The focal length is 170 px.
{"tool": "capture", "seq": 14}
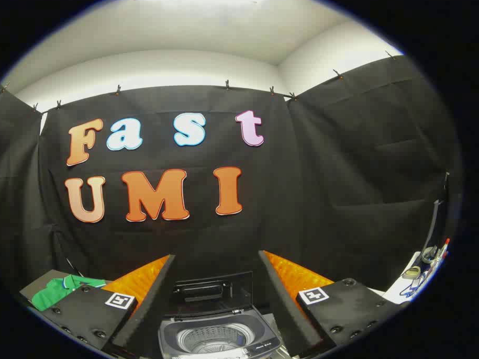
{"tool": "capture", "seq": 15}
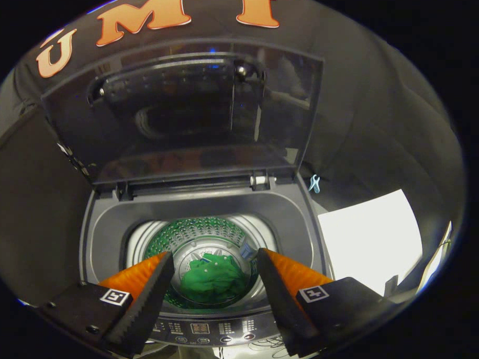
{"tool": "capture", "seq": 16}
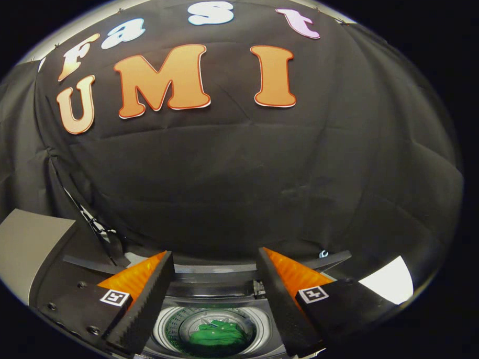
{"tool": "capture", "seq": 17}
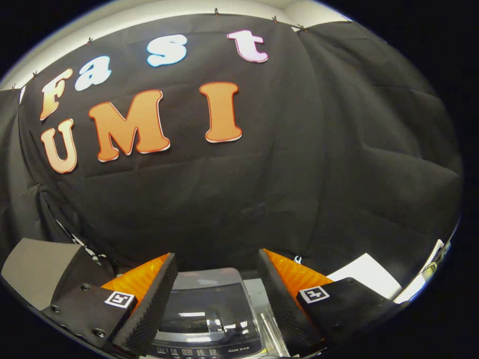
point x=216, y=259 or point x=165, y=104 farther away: Point x=216, y=259
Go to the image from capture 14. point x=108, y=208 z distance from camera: 72.3 cm
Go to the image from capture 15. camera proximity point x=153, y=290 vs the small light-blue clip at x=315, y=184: Point x=153, y=290
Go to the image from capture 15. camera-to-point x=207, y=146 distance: 23.4 cm
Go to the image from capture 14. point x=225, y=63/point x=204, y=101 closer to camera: Point x=204, y=101
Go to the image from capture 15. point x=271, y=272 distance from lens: 10.5 cm
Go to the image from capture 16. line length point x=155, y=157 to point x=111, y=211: 55.7 cm
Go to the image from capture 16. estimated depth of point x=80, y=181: 65.4 cm
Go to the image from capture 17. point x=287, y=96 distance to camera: 75.8 cm
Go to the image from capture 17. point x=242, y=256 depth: 103.7 cm
